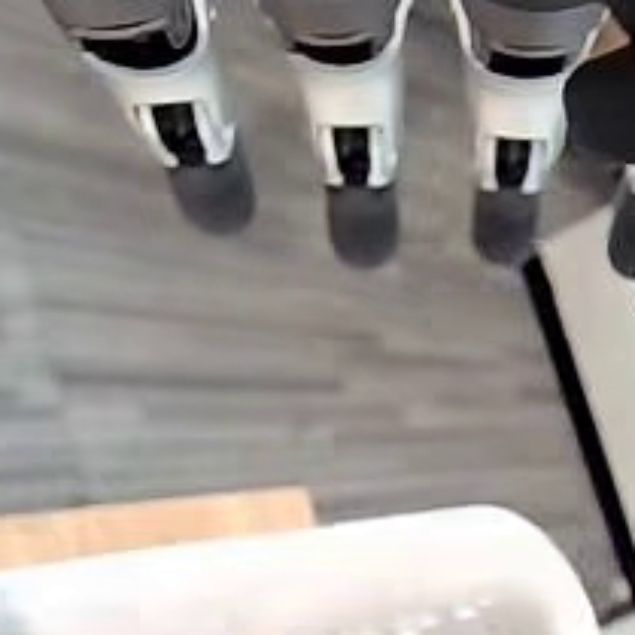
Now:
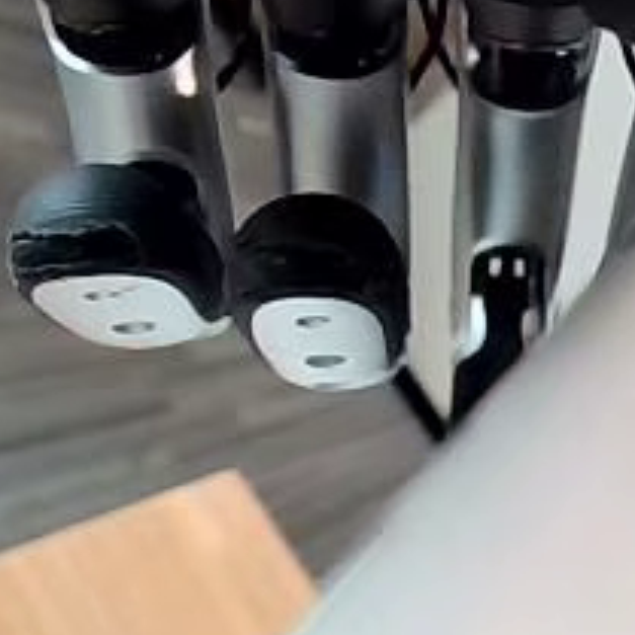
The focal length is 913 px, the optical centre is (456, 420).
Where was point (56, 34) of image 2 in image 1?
on the gripper
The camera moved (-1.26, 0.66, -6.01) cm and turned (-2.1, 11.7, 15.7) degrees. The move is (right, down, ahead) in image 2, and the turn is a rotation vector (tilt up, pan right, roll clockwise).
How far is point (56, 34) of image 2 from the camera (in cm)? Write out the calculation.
In image 1: it moves with the camera, so can't triangulate
Depth ≈ 9.4 cm
